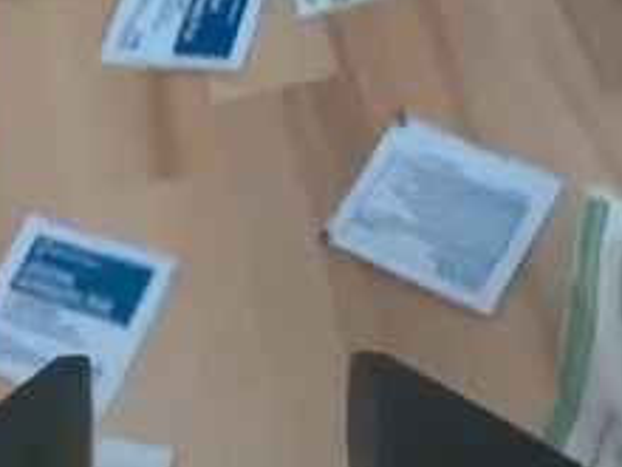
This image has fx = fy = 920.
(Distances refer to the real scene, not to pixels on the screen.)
Distance (point (207, 459), point (40, 457)):
6.3 inches
est. distance point (335, 369) to point (513, 86):
4.2 inches
depth reading for point (207, 459):
9.0 inches
point (524, 275) z-depth:
10.0 inches
farther one between point (40, 457) and point (91, 151):
Point (91, 151)
camera-to-point (335, 369) distance:
9.5 inches
camera-to-point (513, 86) distance:
11.3 inches
sensor-to-point (151, 171) distance:
11.0 inches
